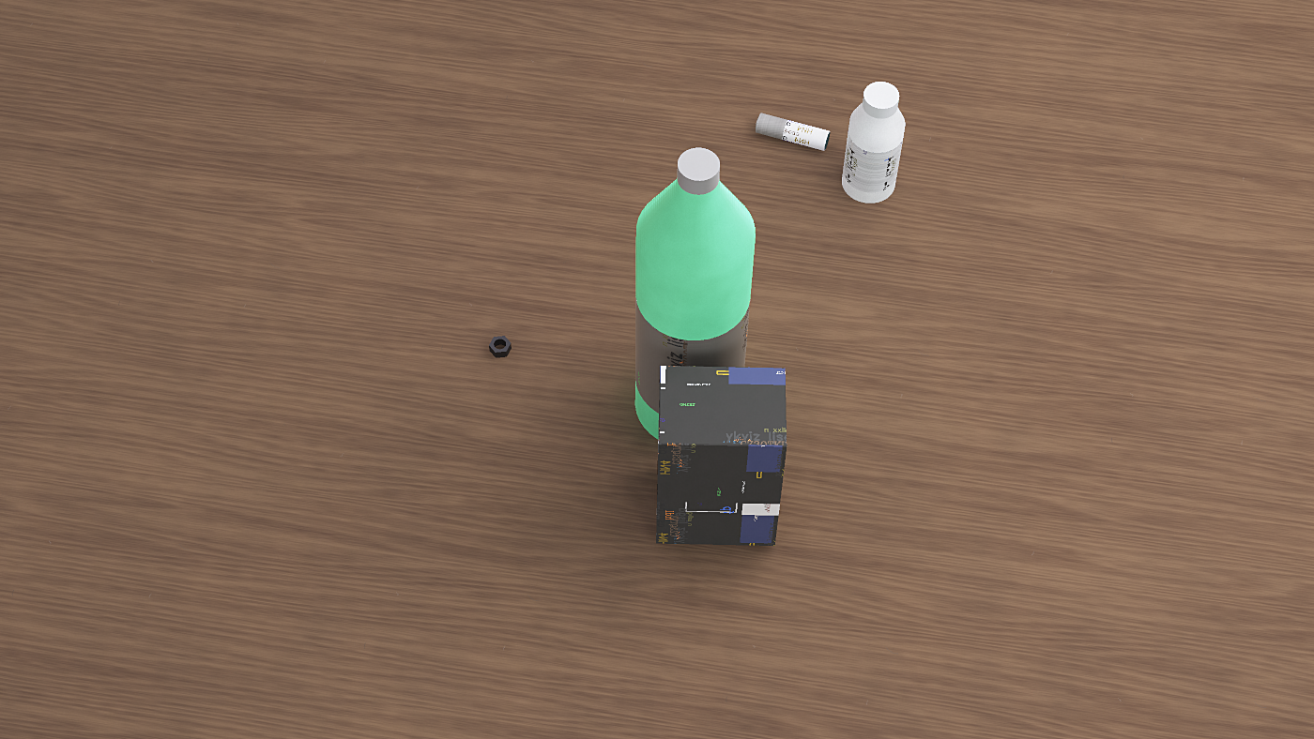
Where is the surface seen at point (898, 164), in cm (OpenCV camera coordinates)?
(21.2, -18.0, 185.1)

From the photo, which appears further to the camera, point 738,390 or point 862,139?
point 862,139

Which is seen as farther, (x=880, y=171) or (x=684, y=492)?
(x=880, y=171)

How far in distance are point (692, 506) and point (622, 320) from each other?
23.2cm

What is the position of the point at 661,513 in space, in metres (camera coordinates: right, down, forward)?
(0.003, 0.111, 1.635)

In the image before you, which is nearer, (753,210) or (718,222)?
(718,222)

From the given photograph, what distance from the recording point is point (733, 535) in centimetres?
166.2

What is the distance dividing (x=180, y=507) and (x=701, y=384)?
0.440 meters

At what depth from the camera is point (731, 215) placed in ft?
5.001

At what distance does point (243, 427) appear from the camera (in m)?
1.732

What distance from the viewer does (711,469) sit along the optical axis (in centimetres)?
157.9

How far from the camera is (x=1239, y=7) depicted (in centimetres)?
200.5

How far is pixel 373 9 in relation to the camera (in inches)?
78.34

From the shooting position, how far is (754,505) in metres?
1.623

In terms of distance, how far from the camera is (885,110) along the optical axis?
1.778m

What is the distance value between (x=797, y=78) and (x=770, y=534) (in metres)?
0.494

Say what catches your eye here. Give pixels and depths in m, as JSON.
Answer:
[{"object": "battery", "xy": [792, 131], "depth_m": 1.892}, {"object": "nut", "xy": [499, 341], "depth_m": 1.776}]

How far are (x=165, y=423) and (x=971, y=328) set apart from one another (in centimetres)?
67.7
